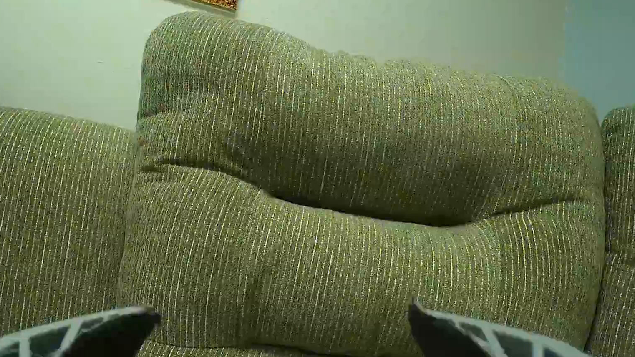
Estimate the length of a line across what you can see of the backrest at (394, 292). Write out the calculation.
Actual size ≈ 62.6 cm
Edge pixels: (123, 254), (590, 321)
Apparent size = √((590 - 123)² + (321 - 254)²) = 472 px
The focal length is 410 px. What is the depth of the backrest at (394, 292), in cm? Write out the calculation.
Distance = focal length · actual size / apparent size = 410 · 62.6 / 472 = 54.4 cm
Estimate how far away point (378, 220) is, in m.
0.57
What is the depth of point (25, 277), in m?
0.53
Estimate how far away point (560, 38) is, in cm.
127.0
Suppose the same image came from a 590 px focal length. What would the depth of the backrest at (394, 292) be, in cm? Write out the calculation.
Distance = focal length · actual size / apparent size = 590 · 62.6 / 472 = 78.2 cm
